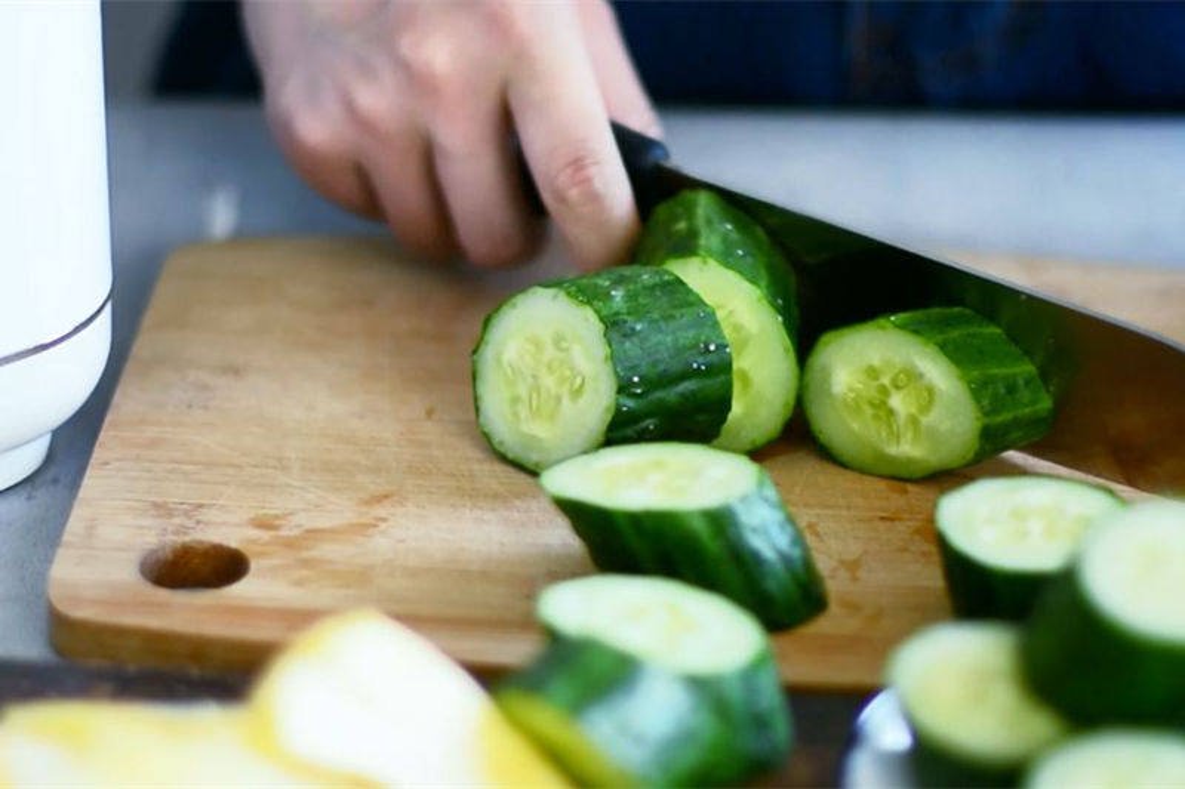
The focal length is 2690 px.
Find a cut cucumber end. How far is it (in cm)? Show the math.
Position in the image: (656, 622)
Edge pixels: (541, 598), (766, 646)
Span in pixels = sqrt((766 - 541)**2 + (646 - 598)**2) = 230 px
Physical span ~ 4.7 cm
Distance = focal length * physical span / span in pixels = 2690 * 4.7 / 230 = 55.0 cm
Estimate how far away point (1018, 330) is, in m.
0.688
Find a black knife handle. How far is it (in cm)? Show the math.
Position in the image: (633, 160)
Edge pixels: (523, 182), (670, 157)
Span in pixels = sqrt((670 - 523)**2 + (182 - 157)**2) = 149 px
Physical span ~ 4.1 cm
Distance = focal length * physical span / span in pixels = 2690 * 4.1 / 149 = 74.0 cm
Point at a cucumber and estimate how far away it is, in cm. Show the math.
Position in the image: (691, 523)
Edge pixels: (551, 467), (821, 582)
Span in pixels = sqrt((821 - 551)**2 + (582 - 467)**2) = 293 px
Physical span ~ 6.5 cm
Distance = focal length * physical span / span in pixels = 2690 * 6.5 / 293 = 59.7 cm
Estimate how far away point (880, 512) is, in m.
0.661
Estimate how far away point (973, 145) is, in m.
0.940
